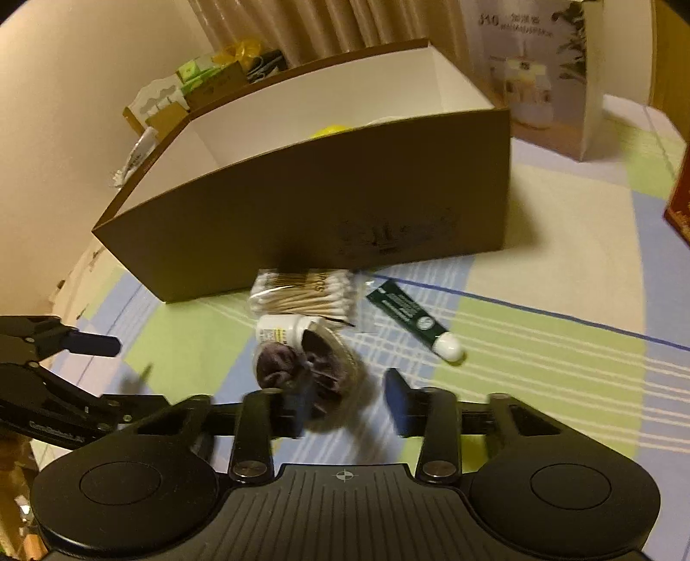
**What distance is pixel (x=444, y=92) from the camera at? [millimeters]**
It's about 310 mm away.

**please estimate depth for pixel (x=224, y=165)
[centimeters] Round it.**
It's roughly 44 cm from the lens.

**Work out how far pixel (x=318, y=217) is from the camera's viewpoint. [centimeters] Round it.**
Approximately 21 cm.

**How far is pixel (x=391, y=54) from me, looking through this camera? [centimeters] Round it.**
That's 30 cm.

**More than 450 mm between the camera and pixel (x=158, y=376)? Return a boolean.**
false

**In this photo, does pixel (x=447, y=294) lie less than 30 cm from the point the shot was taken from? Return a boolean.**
true

